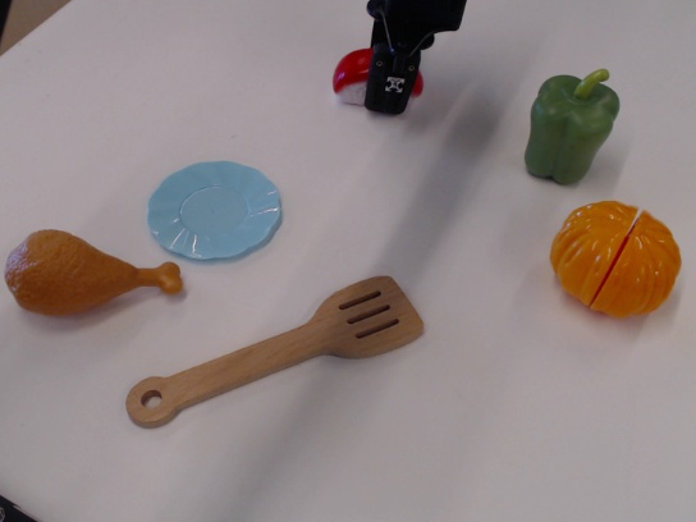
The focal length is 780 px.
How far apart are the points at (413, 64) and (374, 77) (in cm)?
2.6
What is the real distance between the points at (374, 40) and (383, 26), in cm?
1.2
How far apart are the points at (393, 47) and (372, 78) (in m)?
0.024
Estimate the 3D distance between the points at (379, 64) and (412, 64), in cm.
2.0
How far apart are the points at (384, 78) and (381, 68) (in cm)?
0.8
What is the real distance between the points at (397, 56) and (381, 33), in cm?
5.6
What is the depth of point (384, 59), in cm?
47.8
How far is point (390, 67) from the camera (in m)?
0.482
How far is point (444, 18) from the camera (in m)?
0.478
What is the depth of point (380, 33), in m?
0.527
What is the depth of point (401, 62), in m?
0.463
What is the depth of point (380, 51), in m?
0.481
